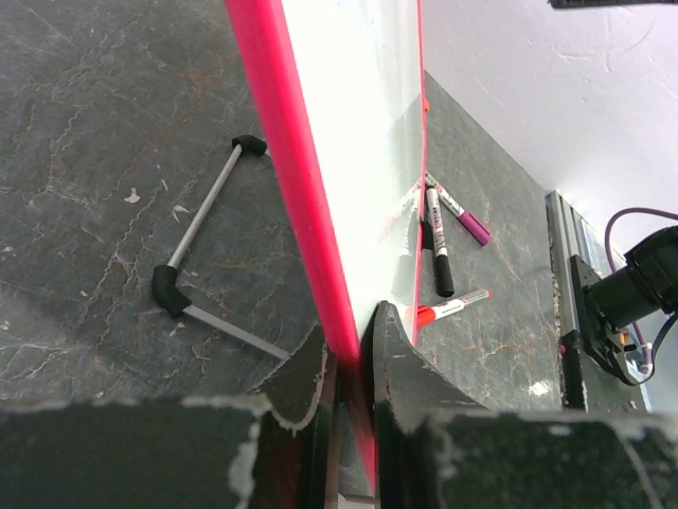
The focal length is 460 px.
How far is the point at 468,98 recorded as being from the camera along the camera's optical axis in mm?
755

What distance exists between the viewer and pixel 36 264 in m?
0.197

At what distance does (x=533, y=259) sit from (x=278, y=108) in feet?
1.782

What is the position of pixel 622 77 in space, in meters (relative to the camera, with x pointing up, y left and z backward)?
(0.270, -0.433, -0.674)

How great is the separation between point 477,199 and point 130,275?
1.402 ft

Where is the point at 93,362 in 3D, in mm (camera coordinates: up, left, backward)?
(-43, 98, -188)

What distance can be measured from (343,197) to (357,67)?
0.043m

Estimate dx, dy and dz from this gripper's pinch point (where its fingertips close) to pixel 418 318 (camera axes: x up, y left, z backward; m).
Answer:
(-0.027, -0.051, -0.177)

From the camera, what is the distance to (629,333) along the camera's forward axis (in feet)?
1.907

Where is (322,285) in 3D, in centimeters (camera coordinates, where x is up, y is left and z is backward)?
(-0.6, 0.3, -8.7)

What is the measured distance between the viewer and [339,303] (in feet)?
0.300

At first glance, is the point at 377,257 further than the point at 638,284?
No

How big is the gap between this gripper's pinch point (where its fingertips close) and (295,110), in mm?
91

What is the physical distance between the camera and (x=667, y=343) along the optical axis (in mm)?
700

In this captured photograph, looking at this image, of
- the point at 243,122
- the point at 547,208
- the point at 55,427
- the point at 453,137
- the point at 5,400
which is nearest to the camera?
the point at 55,427

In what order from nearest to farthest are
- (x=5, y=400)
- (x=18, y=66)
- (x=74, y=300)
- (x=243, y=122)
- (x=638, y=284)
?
(x=5, y=400)
(x=74, y=300)
(x=18, y=66)
(x=243, y=122)
(x=638, y=284)

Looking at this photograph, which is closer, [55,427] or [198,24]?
[55,427]

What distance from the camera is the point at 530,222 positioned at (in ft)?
2.044

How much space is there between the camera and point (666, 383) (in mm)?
593

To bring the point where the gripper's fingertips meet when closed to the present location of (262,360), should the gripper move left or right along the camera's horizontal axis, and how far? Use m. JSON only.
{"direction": "left", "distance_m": 0.045}

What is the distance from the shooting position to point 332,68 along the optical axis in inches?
3.46

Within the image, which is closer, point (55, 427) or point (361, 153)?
point (55, 427)

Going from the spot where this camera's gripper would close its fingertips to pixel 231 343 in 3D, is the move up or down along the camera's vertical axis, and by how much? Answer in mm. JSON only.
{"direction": "down", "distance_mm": 25}

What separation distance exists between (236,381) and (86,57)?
214 mm

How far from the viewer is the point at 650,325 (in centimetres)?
64.8

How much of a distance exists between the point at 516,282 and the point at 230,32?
14.59 inches
